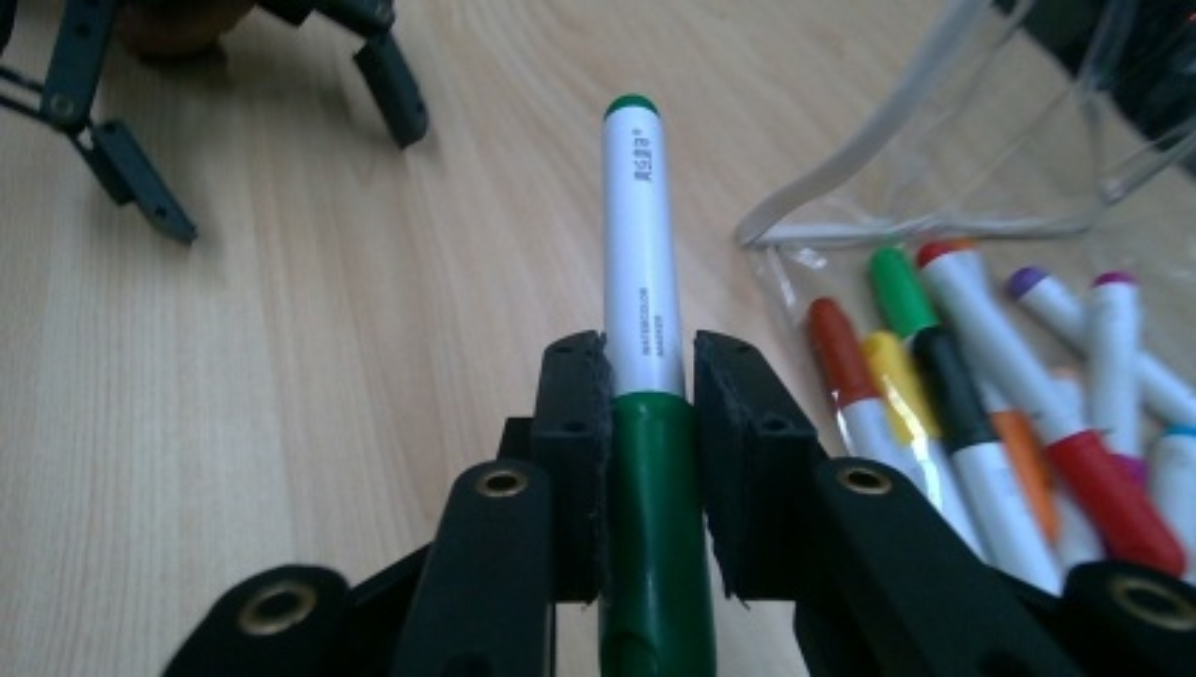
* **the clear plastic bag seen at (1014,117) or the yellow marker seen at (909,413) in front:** the yellow marker
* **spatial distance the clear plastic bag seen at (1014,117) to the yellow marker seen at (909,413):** 27.5 centimetres
